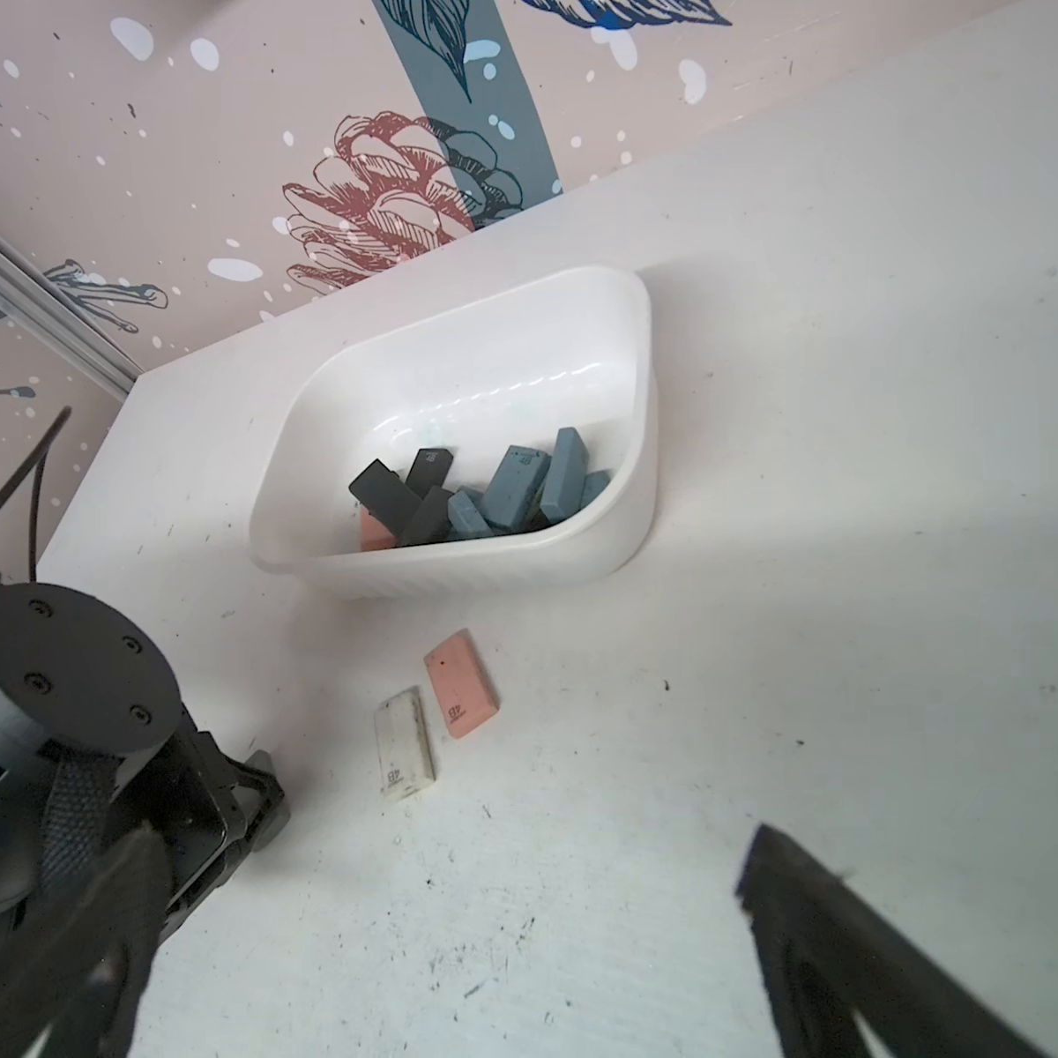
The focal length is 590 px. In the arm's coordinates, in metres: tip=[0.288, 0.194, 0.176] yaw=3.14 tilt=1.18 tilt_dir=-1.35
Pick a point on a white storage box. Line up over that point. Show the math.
White storage box: pixel (532, 361)
Where the gripper would land: (680, 947)
Gap right in the picture ≈ -0.019 m
Gap up in the picture ≈ 0.285 m
Picture right, in the arm's axes = (cos(yaw), sin(yaw)) = (cos(3.14), sin(3.14)) = (-1.000, 0.002)
Picture up, in the arm's axes = (-sin(yaw), cos(yaw)) = (-0.002, -1.000)
Move = gap right * picture right + gap up * picture up = -0.019 * (-1.000, 0.002) + 0.285 * (-0.002, -1.000) = (0.018, -0.285) m
New position = tip + move = (0.288, 0.194) + (0.018, -0.285) = (0.306, -0.091) m
Length of the move = sqrt(0.018^2 + (-0.285)^2) = 0.286 m
Already lined up (within 0.02 m)? 0.286 >= 0.02, so no
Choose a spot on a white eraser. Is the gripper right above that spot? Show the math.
White eraser: pixel (403, 743)
Where the gripper would land: (680, 947)
Gap right in the picture ≈ -0.115 m
Gap up in the picture ≈ 0.083 m
Picture right, in the arm's axes = (cos(yaw), sin(yaw)) = (cos(3.14), sin(3.14)) = (-1.000, 0.002)
Picture up, in the arm's axes = (-sin(yaw), cos(yaw)) = (-0.002, -1.000)
Move = gap right * picture right + gap up * picture up = -0.115 * (-1.000, 0.002) + 0.083 * (-0.002, -1.000) = (0.115, -0.083) m
New position = tip + move = (0.288, 0.194) + (0.115, -0.083) = (0.403, 0.111) m
Length of the move = sqrt(0.115^2 + (-0.083)^2) = 0.142 m
Lined up (within 0.02 m)? 0.142 >= 0.02, so no
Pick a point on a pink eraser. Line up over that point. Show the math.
Pink eraser: pixel (467, 699)
Where the gripper would land: (680, 947)
Gap right in the picture ≈ -0.077 m
Gap up in the picture ≈ 0.097 m
Picture right, in the arm's axes = (cos(yaw), sin(yaw)) = (cos(3.14), sin(3.14)) = (-1.000, 0.002)
Picture up, in the arm's axes = (-sin(yaw), cos(yaw)) = (-0.002, -1.000)
Move = gap right * picture right + gap up * picture up = -0.077 * (-1.000, 0.002) + 0.097 * (-0.002, -1.000) = (0.077, -0.097) m
New position = tip + move = (0.288, 0.194) + (0.077, -0.097) = (0.365, 0.097) m
Length of the move = sqrt(0.077^2 + (-0.097)^2) = 0.124 m
Already lined up (within 0.02 m)? 0.124 >= 0.02, so no
